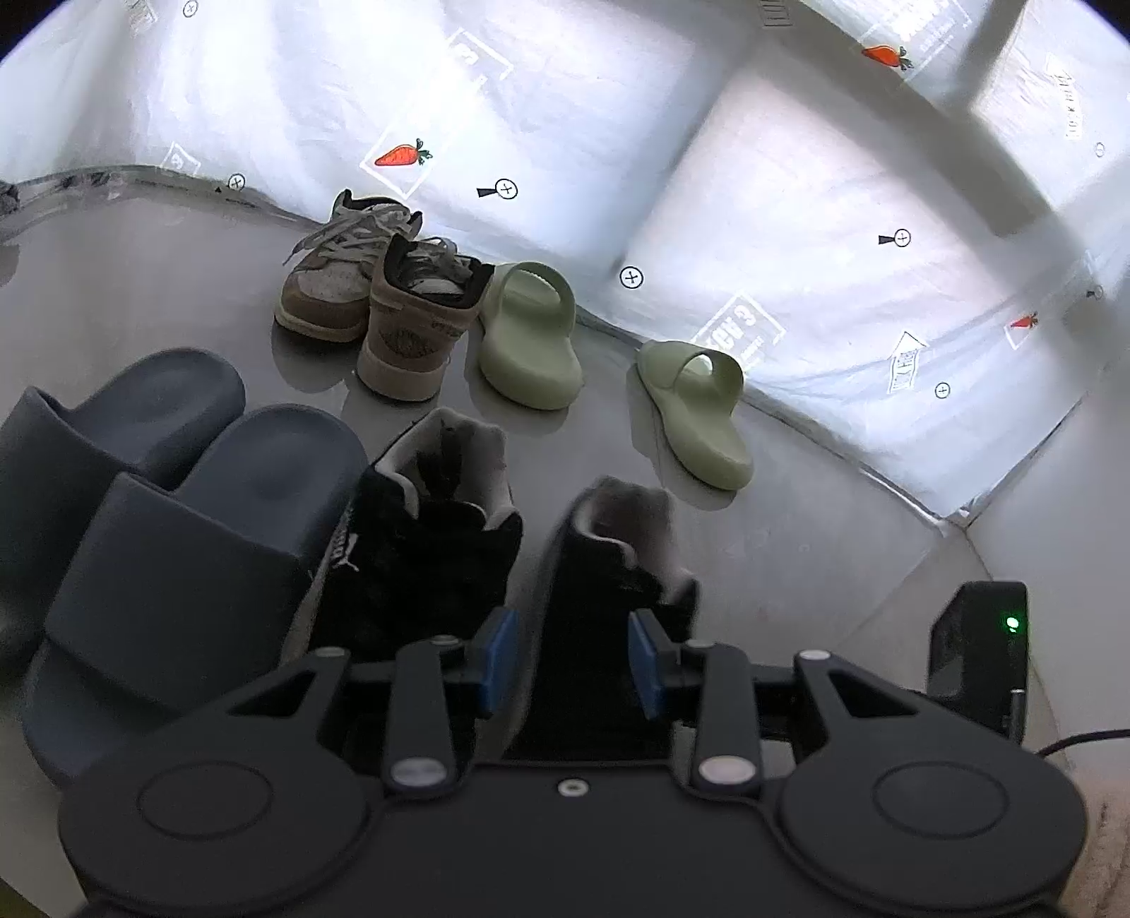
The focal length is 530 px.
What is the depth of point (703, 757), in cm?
6.4
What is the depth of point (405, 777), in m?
0.059
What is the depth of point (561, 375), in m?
0.481
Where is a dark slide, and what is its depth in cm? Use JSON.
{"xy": [182, 591], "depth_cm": 16.5}
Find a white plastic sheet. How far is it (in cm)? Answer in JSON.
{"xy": [715, 167], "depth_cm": 51.7}
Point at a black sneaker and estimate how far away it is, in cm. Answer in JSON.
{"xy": [425, 549], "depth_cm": 20.8}
